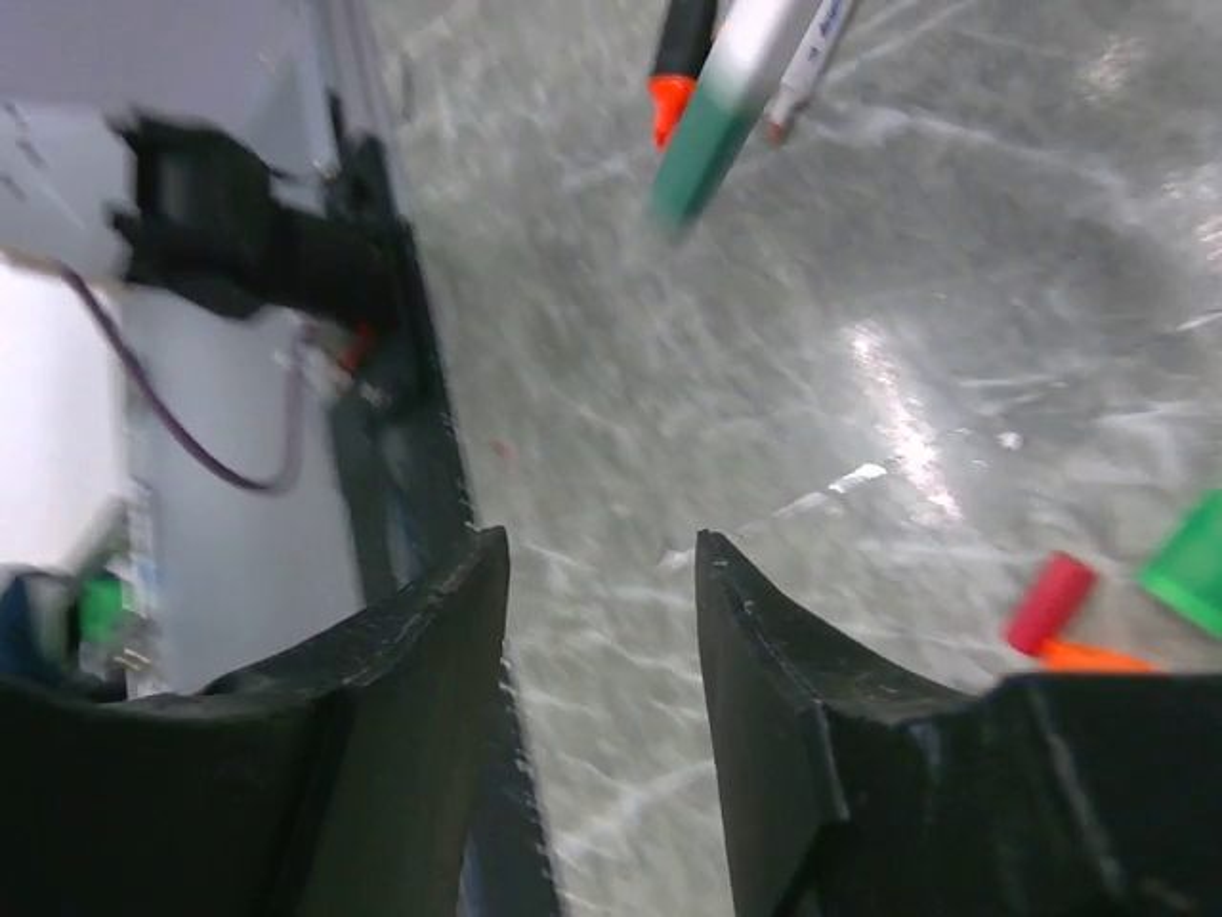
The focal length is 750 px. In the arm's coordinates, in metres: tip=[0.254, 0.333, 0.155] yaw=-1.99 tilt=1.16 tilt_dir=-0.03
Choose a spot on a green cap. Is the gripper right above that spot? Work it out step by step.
Green cap: pixel (1180, 577)
Where the gripper would land: (885, 550)
Offset right in the picture: about 0.083 m
Offset up in the picture: about -0.007 m
Picture right, in the arm's axes = (cos(yaw), sin(yaw)) = (cos(-1.99), sin(-1.99)) = (-0.407, -0.913)
Picture up, in the arm's axes = (-sin(yaw), cos(yaw)) = (0.913, -0.407)
Move = offset right * picture right + offset up * picture up = 0.083 * (-0.407, -0.913) + (-0.007) * (0.913, -0.407) = (-0.040, -0.073) m
Goal = tip + move = (0.254, 0.333) + (-0.040, -0.073) = (0.214, 0.260) m
Length of the move = sqrt((-0.040)^2 + (-0.073)^2) = 0.083 m
Lined up (within 0.02 m)? 0.083 >= 0.02, so no
